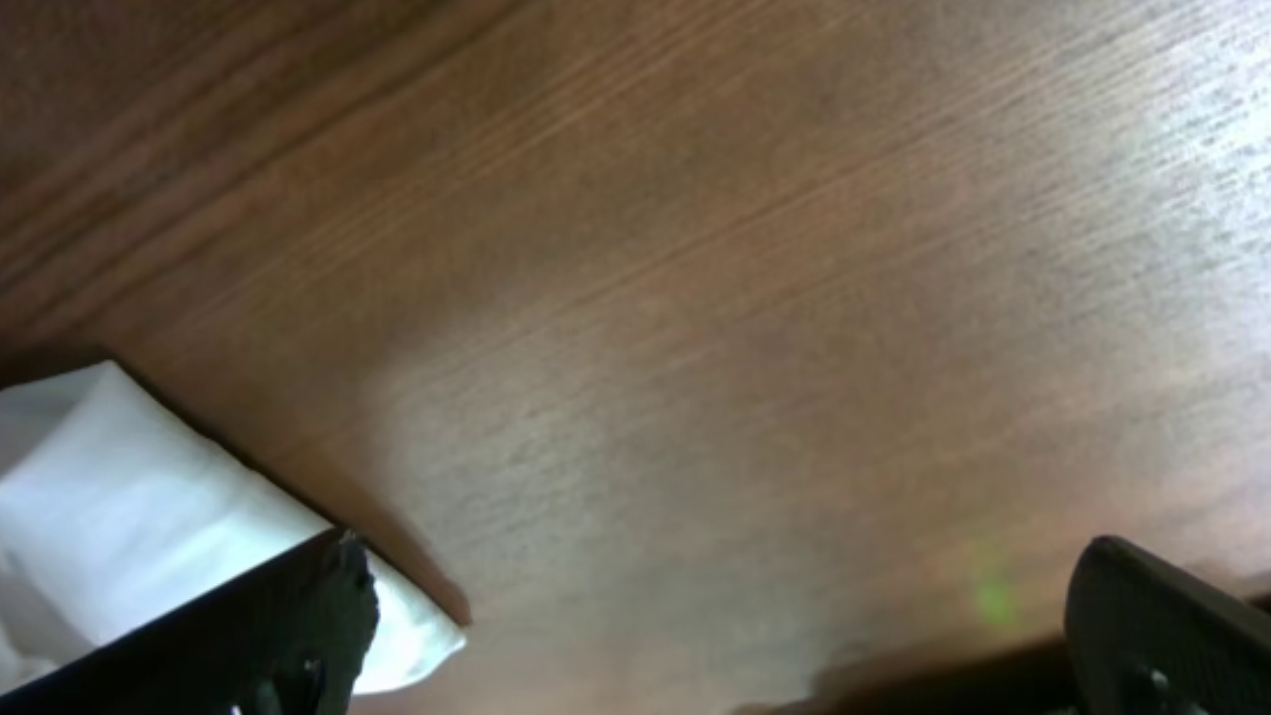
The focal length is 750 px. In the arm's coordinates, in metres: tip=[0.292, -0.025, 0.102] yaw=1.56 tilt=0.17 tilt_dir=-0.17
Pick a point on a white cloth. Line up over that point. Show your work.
White cloth: pixel (109, 450)
Spot straight below the gripper: (735, 182)
Error right in the image ≈ -0.195 m
Error up in the image ≈ -0.089 m
Image right, in the arm's axes = (cos(yaw), sin(yaw)) = (cos(1.56), sin(1.56)) = (0.011, 1.000)
Image up, in the arm's axes = (-sin(yaw), cos(yaw)) = (-1.000, 0.011)
Move = error right × image right + error up × image up = -0.195 × (0.011, 1.000) + (-0.089) × (-1.000, 0.011) = (0.087, -0.196) m
New position = tip + move = (0.292, -0.025) + (0.087, -0.196) = (0.379, -0.221) m
Distance to move = √(0.087² + (-0.196)²) = 0.214 m
Lined up before moving (within 0.02 m)? 0.214 ≥ 0.02, so no
